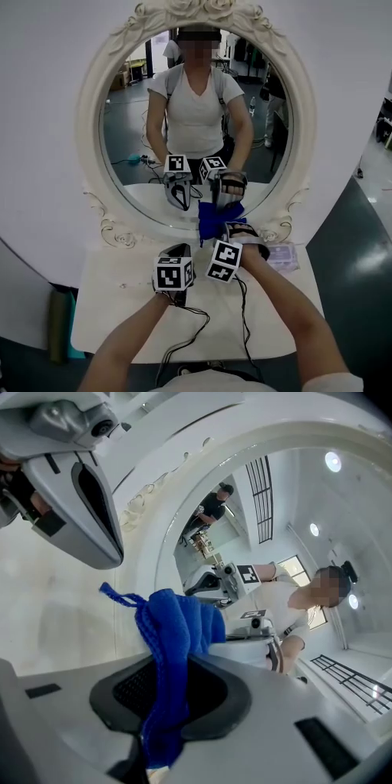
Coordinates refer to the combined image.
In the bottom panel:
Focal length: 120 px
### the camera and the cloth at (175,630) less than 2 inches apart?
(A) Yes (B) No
B

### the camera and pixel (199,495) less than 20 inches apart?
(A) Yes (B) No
A

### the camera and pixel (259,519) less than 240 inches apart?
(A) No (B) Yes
B

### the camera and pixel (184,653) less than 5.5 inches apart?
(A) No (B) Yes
B

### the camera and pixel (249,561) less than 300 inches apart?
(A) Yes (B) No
A

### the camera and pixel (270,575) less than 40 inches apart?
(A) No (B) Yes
B

